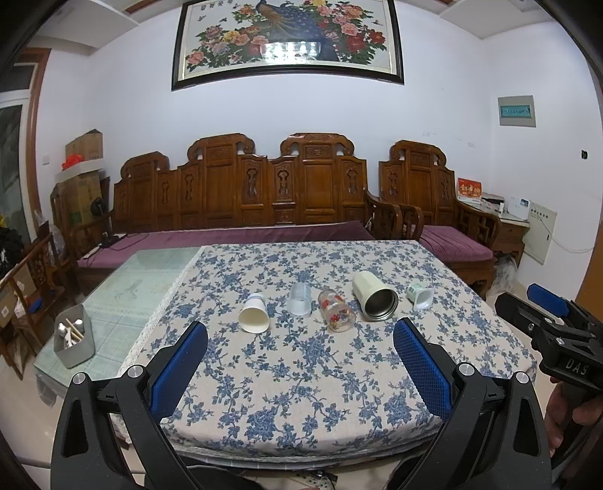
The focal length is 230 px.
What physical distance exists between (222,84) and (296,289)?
1.655m

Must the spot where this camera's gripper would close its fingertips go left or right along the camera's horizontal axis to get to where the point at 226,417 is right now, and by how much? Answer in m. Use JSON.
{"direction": "left", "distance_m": 0.124}

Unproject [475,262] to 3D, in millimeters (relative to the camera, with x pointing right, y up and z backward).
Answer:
(1060, -40, -1122)

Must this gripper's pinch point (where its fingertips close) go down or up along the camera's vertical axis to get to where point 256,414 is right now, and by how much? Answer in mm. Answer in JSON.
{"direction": "down", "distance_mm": 228}

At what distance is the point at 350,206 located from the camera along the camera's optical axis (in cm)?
160.6

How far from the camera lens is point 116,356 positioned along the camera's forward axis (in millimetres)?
383

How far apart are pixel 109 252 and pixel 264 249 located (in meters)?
1.169

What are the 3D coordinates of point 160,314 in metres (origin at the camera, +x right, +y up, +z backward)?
(-0.384, -0.160, -0.535)

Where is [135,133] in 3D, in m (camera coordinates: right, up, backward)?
(-1.403, 1.040, -1.383)

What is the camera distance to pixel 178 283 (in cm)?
68.7

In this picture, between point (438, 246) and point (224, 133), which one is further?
point (224, 133)

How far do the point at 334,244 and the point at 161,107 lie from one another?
5.731 ft

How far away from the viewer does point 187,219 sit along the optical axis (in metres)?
1.582

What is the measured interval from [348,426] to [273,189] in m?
1.499

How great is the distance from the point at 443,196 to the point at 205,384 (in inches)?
76.44

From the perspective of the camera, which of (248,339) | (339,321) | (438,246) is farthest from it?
(438,246)

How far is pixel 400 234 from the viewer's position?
42.43 inches

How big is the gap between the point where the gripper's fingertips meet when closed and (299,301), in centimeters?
43.1

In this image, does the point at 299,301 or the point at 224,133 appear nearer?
the point at 299,301

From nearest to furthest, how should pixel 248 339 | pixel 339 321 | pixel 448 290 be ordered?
pixel 248 339 < pixel 339 321 < pixel 448 290

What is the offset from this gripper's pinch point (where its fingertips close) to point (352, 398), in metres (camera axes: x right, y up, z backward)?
(0.090, -0.214, -0.212)

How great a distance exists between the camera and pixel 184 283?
688 millimetres

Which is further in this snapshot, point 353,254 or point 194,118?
point 194,118

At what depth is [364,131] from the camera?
149.0 centimetres

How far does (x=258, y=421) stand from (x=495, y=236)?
1.639 meters

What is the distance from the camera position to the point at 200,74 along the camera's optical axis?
1.234 m

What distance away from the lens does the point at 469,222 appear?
4.573 feet
